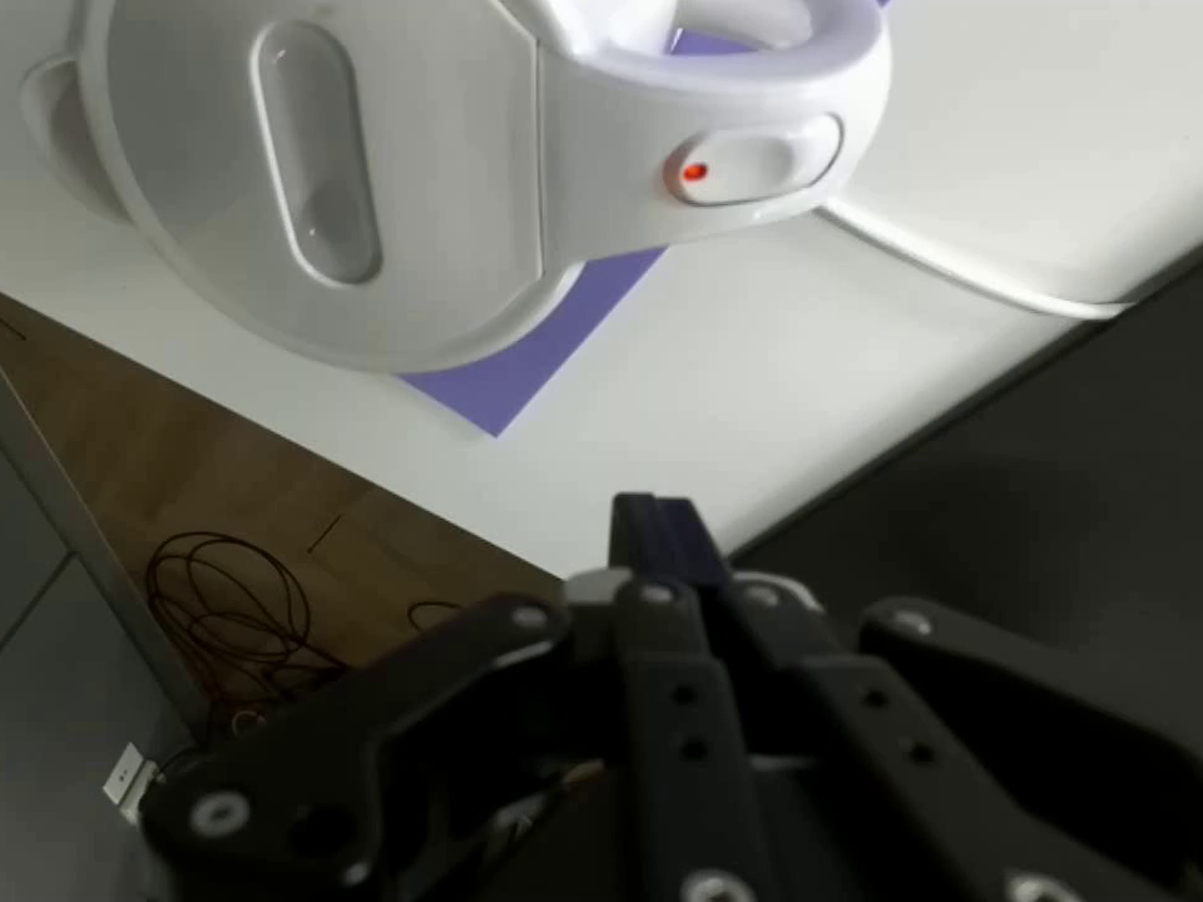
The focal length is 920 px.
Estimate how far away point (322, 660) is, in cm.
211.8
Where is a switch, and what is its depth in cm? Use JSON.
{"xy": [763, 160], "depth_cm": 20.5}
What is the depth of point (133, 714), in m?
2.125
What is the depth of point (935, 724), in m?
0.093
